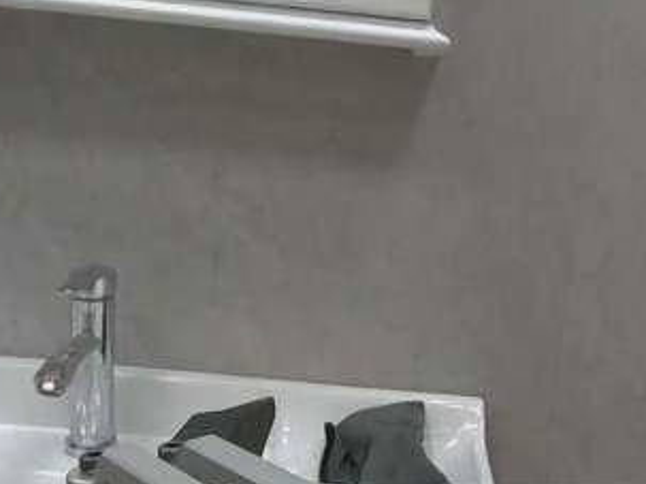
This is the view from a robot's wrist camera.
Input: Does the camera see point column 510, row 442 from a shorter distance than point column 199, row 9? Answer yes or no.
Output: No.
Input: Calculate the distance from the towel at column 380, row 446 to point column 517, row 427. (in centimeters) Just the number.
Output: 19.1
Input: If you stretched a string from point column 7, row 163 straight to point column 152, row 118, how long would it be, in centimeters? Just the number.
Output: 15.6
